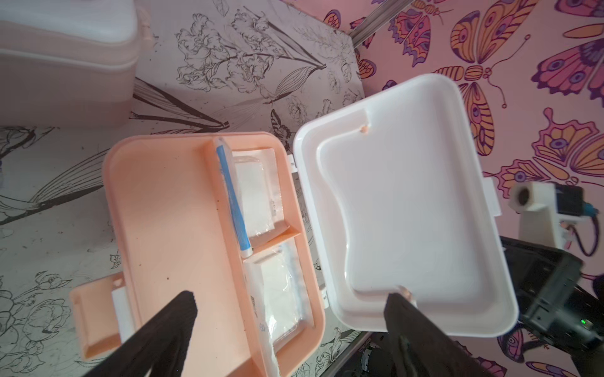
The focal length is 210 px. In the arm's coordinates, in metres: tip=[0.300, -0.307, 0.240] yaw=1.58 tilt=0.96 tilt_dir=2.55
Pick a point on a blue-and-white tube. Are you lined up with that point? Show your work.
Blue-and-white tube: at (233, 199)
Going straight down, the gripper lands at: (206, 277)
Error right in the picture ≈ 0.007 m
Error up in the picture ≈ 0.061 m
Picture right, in the arm's axes = (cos(yaw), sin(yaw)) = (cos(1.58), sin(1.58)) = (-0.009, 1.000)
Picture up, in the arm's axes = (-sin(yaw), cos(yaw)) = (-1.000, -0.009)
Move = error right × picture right + error up × picture up = 0.007 × (-0.009, 1.000) + 0.061 × (-1.000, -0.009) = (-0.061, 0.006) m
Target = tip + move = (0.300, -0.307) + (-0.061, 0.006) = (0.239, -0.301) m
Distance to move = √((-0.061)² + 0.006²) = 0.061 m
Lined up (within 0.02 m)? 0.061 ≥ 0.02, so no
